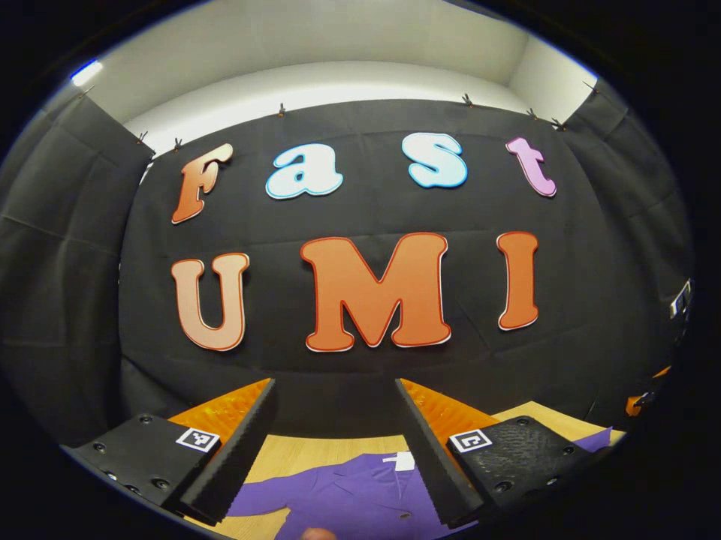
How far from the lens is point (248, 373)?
0.62 m

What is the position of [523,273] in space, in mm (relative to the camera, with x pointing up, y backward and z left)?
(-9, -622, -506)

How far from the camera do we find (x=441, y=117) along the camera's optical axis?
74.1cm

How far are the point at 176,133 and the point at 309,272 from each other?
1395 millimetres

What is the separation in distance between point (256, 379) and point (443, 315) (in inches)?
23.51

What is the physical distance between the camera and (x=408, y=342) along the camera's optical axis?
60.7 centimetres

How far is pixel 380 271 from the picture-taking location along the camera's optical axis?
2.078ft

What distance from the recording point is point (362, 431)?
2.002ft

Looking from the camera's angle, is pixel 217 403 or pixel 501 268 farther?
pixel 501 268

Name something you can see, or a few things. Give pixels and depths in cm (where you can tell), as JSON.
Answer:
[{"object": "table", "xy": [305, 450], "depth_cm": 54.7}, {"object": "jacket", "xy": [343, 495]}]

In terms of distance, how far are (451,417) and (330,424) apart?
712 millimetres

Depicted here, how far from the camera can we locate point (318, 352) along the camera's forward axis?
0.62 meters

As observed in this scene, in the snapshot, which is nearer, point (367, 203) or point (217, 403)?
point (217, 403)

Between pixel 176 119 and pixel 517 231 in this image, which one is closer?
pixel 517 231

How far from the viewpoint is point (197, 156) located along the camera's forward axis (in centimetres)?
80.4

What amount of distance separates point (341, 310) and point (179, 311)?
58.1 cm

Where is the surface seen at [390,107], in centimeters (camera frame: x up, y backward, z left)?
(75.1, -76.5, -14.7)

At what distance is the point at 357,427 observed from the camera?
60.9 centimetres
